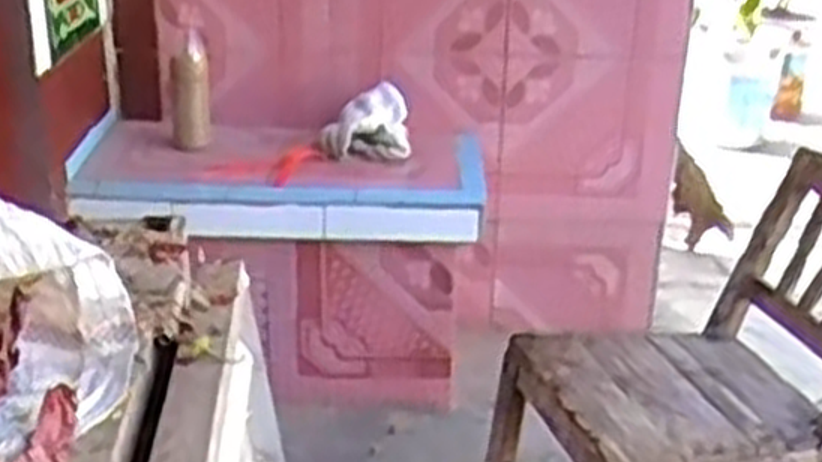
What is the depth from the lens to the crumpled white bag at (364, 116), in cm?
185.9
